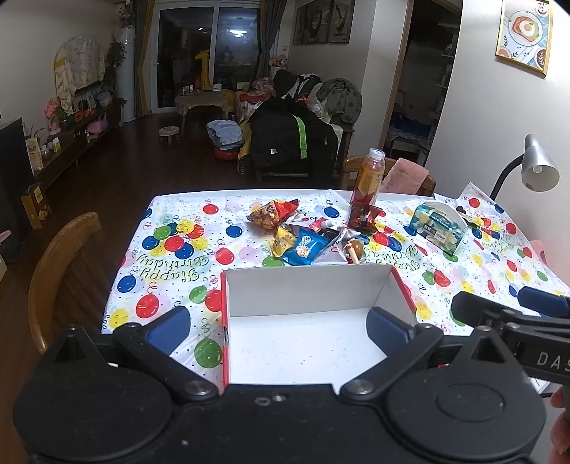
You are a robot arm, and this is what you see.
What distance is the red-orange bag from the camera at? In centimetres, please. Number only.

59

Can you tell how far the point at (203, 179) is from the camera? In centimetres, please. Number only.

231

Point to an orange drink bottle.

(368, 175)

Could you estimate how far the small yellow packet is from the camera? In centimetres, please. Number only.

57

Let me check the distance from the point at (301, 86) to the point at (399, 204). In centimetres, please. Number only.

260

